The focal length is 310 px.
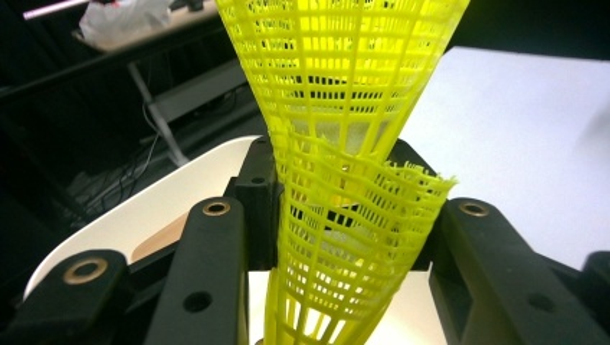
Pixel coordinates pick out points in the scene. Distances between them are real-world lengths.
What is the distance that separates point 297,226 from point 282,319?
29 millimetres

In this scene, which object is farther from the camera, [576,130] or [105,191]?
[105,191]

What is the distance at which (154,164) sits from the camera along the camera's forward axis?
1809mm

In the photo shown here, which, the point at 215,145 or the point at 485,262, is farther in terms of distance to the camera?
the point at 215,145

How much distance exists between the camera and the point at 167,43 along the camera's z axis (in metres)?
0.997

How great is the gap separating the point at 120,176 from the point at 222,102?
83.5cm

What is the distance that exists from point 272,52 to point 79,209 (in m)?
1.487

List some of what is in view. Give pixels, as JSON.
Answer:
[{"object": "yellow mesh cone", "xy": [346, 144]}]

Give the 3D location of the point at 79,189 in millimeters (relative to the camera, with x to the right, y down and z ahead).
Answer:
(-1208, 87, 1661)

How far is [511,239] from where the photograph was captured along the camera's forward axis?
0.068 meters

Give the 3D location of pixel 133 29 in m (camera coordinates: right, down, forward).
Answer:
(-0.562, -0.468, 1.011)

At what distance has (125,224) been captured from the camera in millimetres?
233

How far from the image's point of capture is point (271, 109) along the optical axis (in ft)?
0.254

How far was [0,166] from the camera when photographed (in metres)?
1.012

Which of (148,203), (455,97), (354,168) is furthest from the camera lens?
(455,97)

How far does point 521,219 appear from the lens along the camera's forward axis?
325 mm

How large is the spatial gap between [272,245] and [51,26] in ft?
5.821

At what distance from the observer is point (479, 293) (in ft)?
0.199
